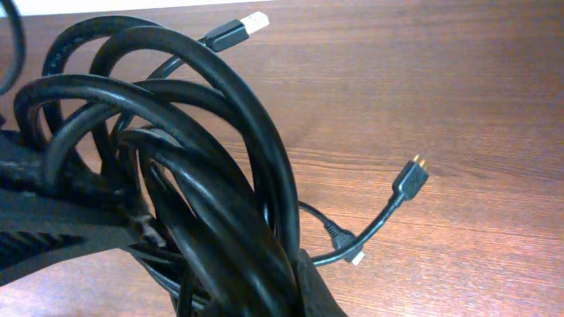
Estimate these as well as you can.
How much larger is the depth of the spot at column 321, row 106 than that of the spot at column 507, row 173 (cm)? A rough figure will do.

10

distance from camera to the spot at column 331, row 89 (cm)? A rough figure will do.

50

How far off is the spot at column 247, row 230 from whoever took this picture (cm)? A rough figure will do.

7

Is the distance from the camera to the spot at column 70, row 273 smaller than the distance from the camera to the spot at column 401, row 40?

yes

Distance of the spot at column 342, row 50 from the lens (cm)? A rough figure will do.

55

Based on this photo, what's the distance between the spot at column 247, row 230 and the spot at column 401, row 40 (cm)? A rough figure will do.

57

